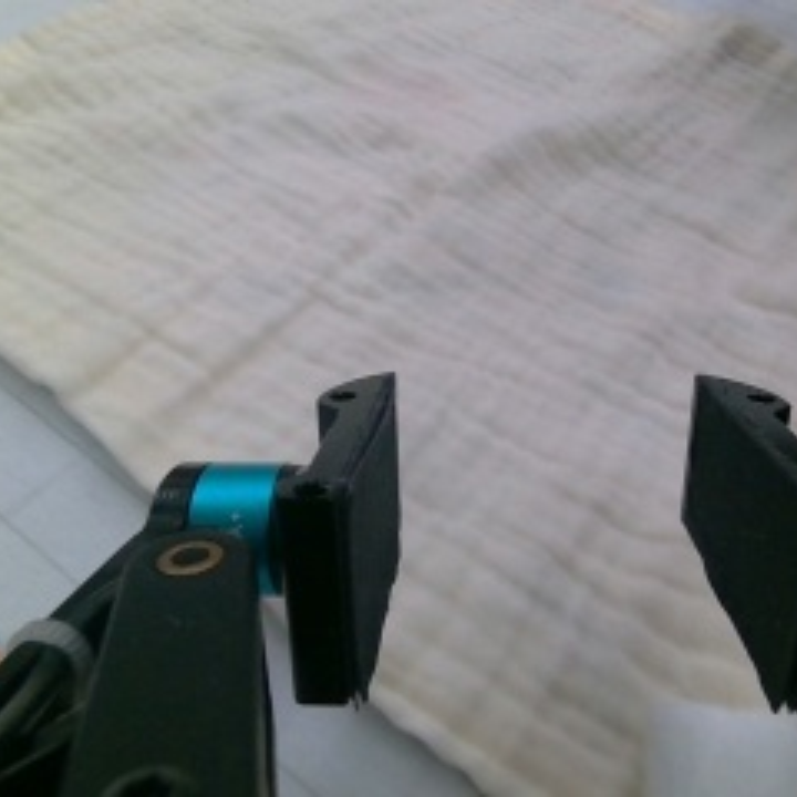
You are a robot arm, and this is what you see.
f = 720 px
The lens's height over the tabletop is 5.4 inches.
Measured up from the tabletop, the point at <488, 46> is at 0.0 inches.
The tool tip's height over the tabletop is 1.8 inches.
